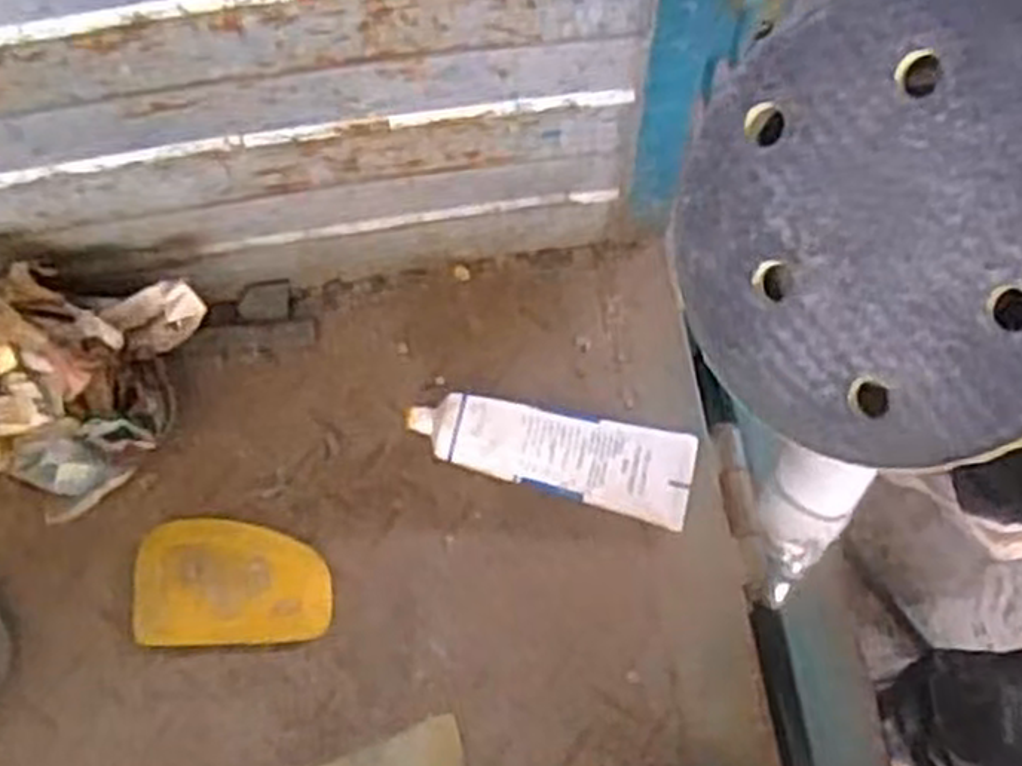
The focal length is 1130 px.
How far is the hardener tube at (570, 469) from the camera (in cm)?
59.5
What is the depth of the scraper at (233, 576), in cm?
58.3
